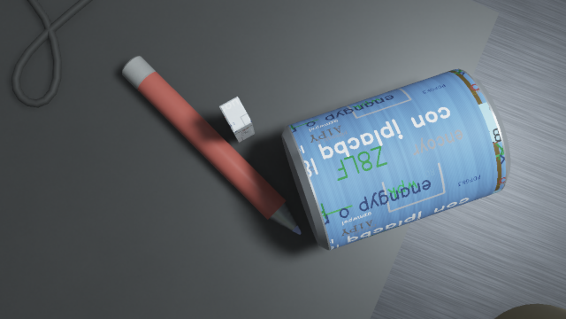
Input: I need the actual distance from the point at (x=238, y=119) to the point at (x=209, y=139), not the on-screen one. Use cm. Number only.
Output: 5
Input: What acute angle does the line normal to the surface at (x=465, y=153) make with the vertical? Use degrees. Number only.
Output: 16
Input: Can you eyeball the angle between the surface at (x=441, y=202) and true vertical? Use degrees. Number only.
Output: 33
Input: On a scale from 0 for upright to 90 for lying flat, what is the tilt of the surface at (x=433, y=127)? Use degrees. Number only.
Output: 78
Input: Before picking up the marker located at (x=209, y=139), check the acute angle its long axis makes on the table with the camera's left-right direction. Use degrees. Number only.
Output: 45
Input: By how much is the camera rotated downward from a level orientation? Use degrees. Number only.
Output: 86
